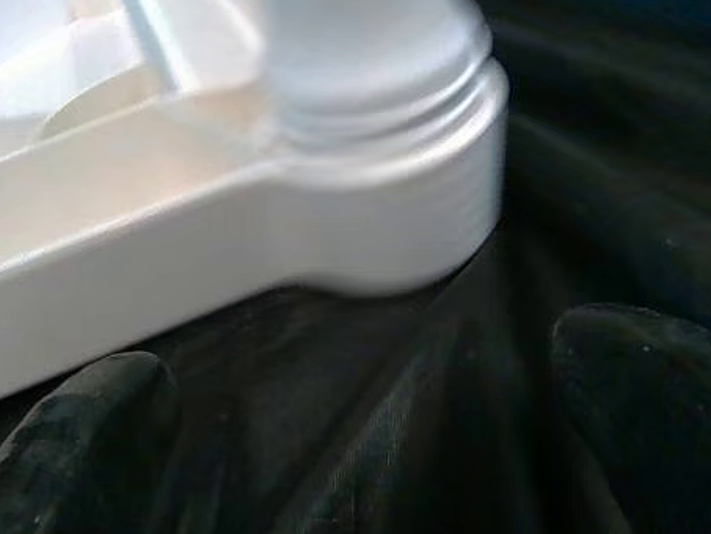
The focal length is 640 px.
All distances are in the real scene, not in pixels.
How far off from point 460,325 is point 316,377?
3.1 centimetres

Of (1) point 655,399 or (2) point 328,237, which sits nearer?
(1) point 655,399

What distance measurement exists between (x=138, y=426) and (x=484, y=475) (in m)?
0.058

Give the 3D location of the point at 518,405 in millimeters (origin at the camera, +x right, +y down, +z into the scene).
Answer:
(28, 24, 113)

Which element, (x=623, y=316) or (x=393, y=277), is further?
(x=393, y=277)

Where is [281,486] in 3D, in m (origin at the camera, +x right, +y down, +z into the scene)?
(-0.013, 0.039, 0.110)

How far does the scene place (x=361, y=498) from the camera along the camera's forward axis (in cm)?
10.7

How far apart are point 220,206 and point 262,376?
0.117ft

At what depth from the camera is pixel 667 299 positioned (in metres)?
0.120

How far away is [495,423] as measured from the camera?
0.370 feet

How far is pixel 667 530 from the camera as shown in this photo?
0.244 ft

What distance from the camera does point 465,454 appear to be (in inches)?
4.34

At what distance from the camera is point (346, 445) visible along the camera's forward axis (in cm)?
11.5

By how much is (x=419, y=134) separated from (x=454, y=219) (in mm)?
23

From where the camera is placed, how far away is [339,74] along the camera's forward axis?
11.5 cm

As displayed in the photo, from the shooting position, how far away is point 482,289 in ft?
0.448

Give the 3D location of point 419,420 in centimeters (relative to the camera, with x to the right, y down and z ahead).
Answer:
(1.2, 2.8, 11.8)

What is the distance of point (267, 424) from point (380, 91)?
0.066 m

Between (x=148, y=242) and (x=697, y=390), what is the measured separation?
0.099 metres

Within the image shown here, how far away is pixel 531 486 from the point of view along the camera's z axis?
104 mm

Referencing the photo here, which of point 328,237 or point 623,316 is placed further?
point 328,237
